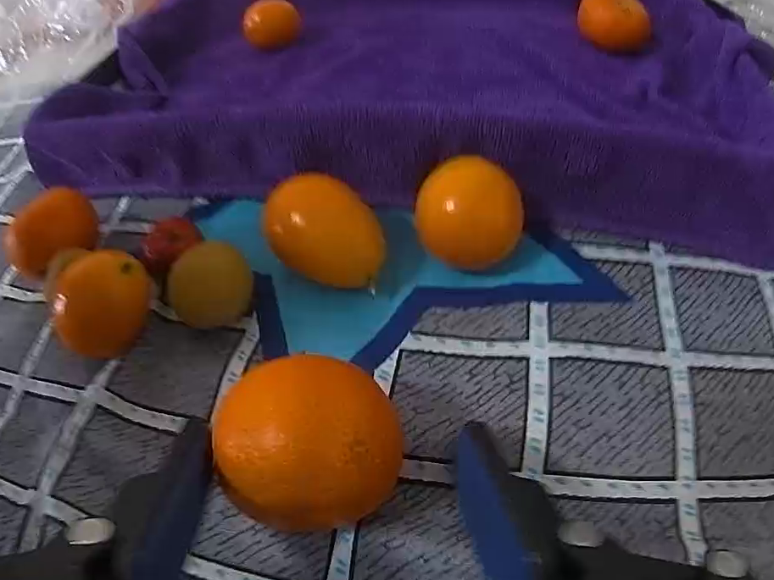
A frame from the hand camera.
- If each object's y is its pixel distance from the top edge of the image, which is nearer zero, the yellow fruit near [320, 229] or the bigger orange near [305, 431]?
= the yellow fruit
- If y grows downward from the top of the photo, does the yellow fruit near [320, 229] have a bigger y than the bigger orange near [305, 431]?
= no
